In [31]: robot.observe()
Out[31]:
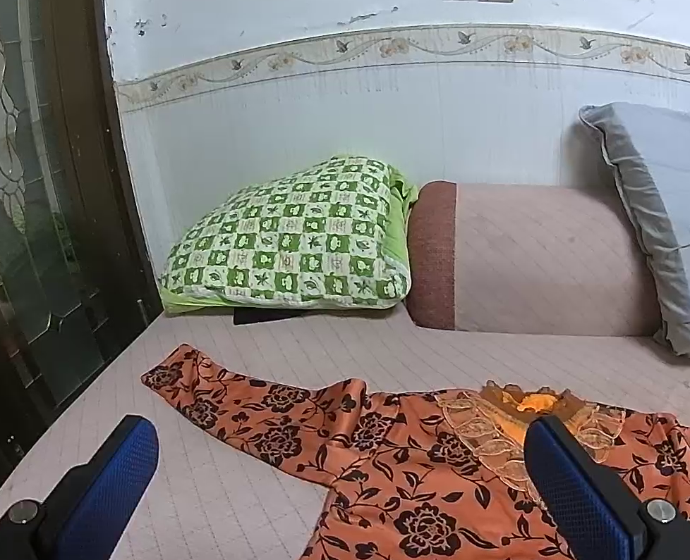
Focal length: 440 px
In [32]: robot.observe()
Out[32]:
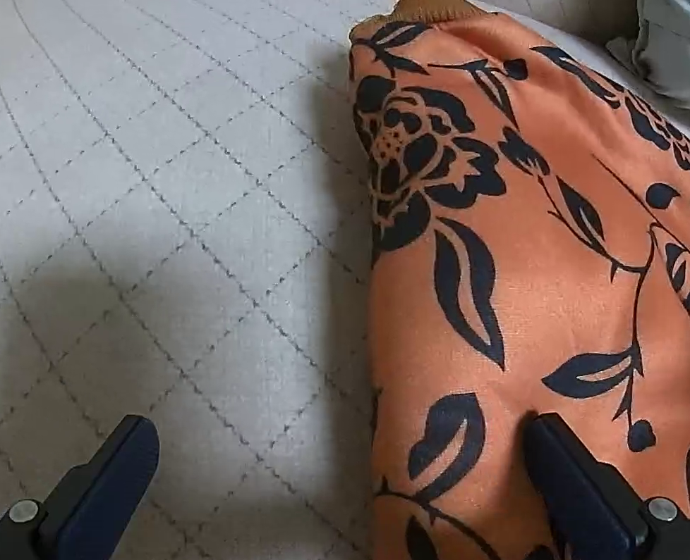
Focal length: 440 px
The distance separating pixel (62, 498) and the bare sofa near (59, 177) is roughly 133 mm.
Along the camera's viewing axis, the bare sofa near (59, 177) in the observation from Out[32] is 146 mm out.
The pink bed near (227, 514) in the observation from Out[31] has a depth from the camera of 449 mm.
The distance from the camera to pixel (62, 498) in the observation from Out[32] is 67 mm.
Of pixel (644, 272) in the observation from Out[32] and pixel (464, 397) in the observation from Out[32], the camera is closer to pixel (464, 397) in the observation from Out[32].
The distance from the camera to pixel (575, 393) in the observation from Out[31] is 583 mm.
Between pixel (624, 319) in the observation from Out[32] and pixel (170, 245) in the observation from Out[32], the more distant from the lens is pixel (170, 245) in the observation from Out[32].
